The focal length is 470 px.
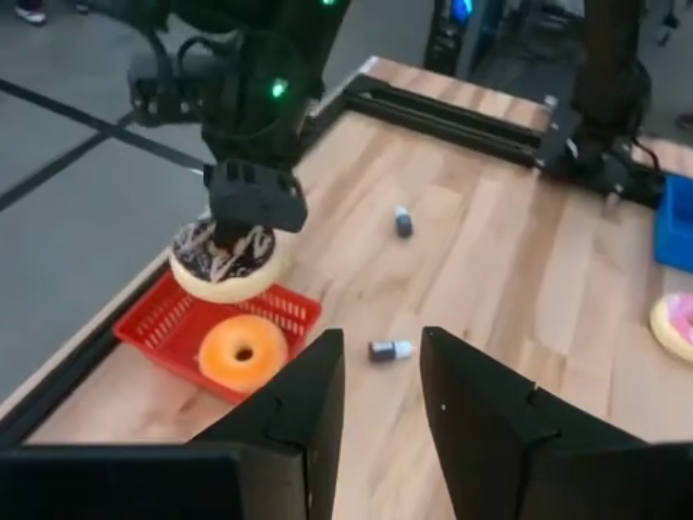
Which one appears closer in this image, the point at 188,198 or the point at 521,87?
the point at 188,198

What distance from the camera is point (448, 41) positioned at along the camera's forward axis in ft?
8.097

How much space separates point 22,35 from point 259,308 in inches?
126.37

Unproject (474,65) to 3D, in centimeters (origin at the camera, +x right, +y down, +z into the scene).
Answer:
(60.6, -92.0, 221.7)

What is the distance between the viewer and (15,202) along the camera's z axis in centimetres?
178.7

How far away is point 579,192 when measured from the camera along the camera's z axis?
0.659 metres

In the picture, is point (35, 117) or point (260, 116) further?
point (35, 117)

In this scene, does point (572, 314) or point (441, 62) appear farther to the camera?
point (441, 62)

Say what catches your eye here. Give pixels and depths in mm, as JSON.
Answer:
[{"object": "orange donut", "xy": [243, 351], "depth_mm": 440}]

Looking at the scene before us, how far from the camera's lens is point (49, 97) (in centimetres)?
229.8

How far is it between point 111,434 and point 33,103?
245.7 centimetres

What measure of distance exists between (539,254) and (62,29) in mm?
3271

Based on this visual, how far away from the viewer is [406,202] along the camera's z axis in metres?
0.625

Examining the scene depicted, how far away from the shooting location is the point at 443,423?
89 millimetres

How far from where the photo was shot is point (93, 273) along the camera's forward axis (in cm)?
157.0

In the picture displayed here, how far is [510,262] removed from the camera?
564mm

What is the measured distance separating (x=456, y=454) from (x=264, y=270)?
27.5 centimetres

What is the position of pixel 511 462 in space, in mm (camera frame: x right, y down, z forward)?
(22, 27, 63)
